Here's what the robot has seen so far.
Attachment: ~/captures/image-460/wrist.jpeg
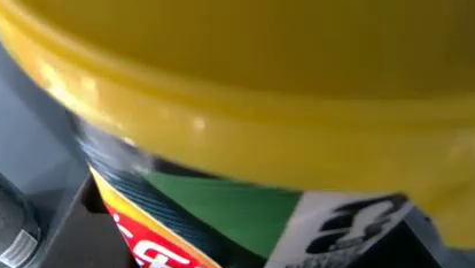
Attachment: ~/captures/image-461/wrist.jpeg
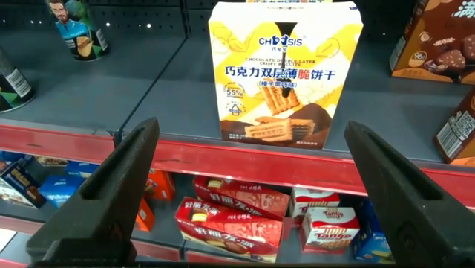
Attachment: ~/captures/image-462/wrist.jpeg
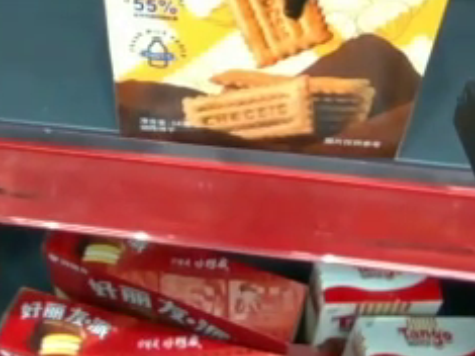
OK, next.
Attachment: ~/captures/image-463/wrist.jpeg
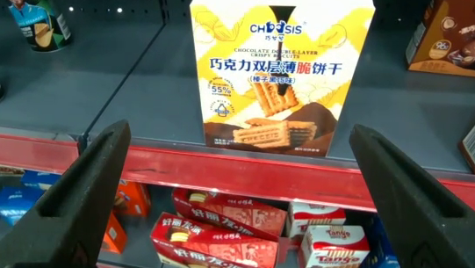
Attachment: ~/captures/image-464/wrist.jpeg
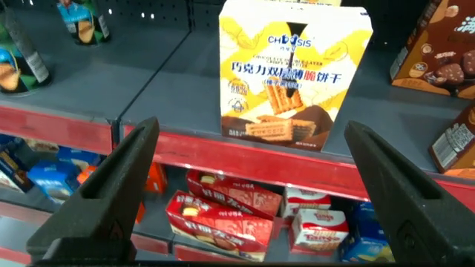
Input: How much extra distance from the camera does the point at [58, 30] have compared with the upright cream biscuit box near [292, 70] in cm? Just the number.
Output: 27.9
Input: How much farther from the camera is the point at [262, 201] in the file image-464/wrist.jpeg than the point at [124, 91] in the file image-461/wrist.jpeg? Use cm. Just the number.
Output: 17.4
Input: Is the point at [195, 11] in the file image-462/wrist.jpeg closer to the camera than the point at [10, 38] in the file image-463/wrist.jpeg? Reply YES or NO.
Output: YES
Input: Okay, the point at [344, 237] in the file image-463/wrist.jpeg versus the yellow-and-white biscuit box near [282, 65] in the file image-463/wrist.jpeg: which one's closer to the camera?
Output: yellow-and-white biscuit box near [282, 65] in the file image-463/wrist.jpeg
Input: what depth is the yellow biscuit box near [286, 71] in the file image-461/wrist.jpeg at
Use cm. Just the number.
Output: 20.0
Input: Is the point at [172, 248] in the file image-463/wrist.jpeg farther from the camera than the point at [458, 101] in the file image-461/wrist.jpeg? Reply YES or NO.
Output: YES
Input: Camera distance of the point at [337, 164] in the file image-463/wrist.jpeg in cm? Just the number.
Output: 26.1
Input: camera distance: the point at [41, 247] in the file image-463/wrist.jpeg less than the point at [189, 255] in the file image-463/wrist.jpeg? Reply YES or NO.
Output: YES
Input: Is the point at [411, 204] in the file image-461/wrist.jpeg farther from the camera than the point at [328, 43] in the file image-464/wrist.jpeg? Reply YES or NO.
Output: NO
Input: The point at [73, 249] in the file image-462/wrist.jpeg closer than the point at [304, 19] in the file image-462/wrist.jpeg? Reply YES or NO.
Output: NO
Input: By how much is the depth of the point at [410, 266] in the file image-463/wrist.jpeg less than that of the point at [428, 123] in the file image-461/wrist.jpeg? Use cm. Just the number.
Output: 20.3
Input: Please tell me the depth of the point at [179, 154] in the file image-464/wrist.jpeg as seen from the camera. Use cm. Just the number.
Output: 28.6
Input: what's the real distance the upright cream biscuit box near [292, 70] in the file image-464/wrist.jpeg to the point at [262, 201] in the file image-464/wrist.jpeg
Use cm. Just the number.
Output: 39.9
